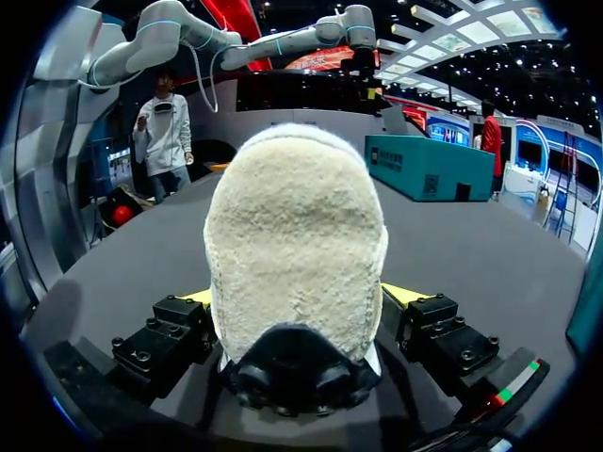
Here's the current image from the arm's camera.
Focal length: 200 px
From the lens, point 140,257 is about 19.3 centimetres away.
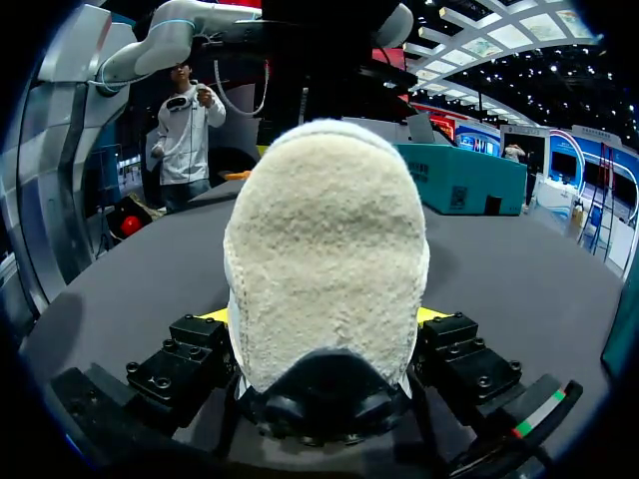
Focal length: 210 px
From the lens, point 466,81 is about 364.3 centimetres away.
